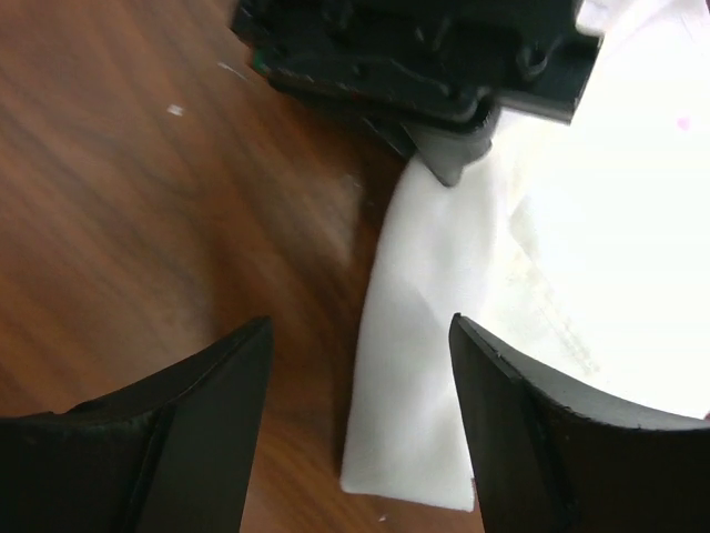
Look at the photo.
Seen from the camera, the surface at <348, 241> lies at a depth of 18.7 cm.
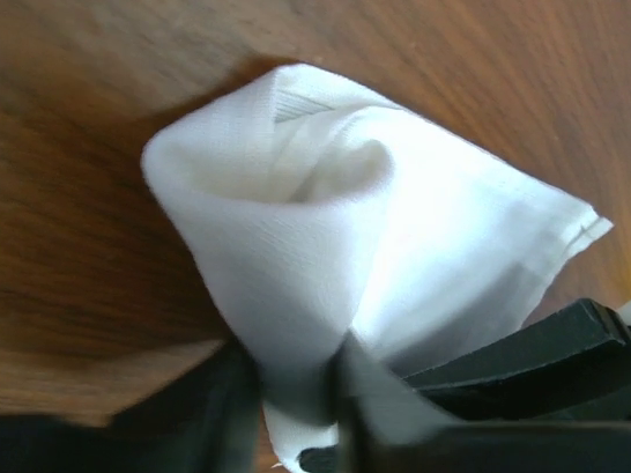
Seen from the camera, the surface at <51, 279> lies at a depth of 10.9 cm.
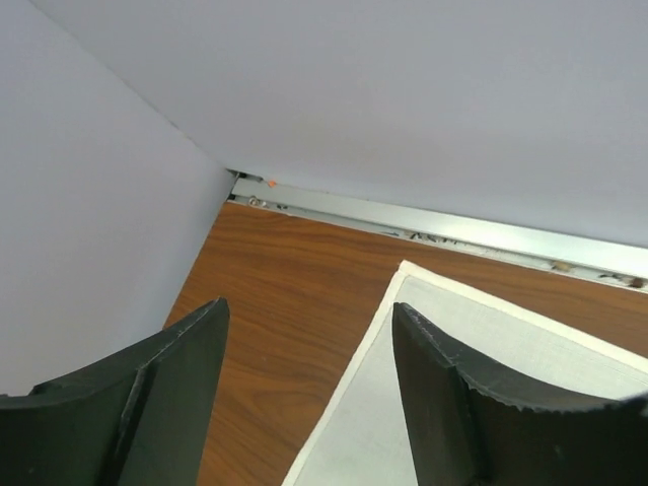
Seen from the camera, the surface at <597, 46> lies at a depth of 14.6 cm.
